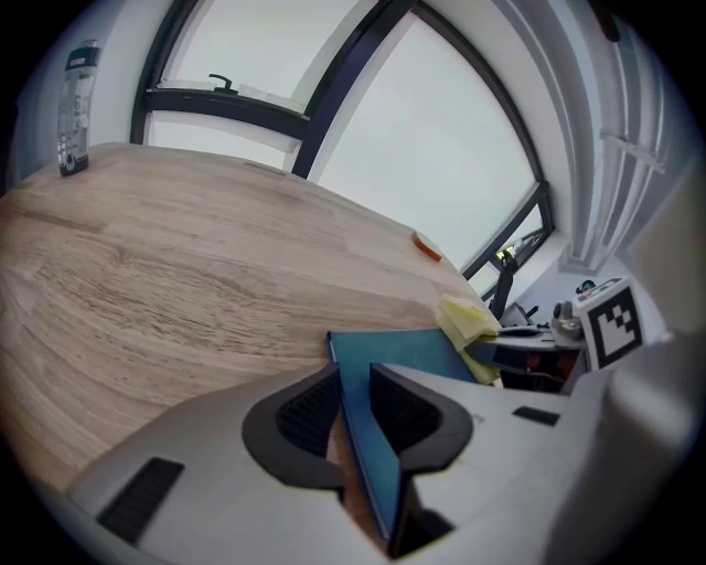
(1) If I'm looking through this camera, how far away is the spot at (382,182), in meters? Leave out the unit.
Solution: 0.823
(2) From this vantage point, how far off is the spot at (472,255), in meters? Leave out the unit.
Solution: 1.369
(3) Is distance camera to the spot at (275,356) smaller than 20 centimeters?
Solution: yes
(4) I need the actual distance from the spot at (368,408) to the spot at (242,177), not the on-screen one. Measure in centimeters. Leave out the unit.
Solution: 41.3
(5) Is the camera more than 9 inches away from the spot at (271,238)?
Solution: no
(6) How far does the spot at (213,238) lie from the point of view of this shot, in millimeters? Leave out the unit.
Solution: 133
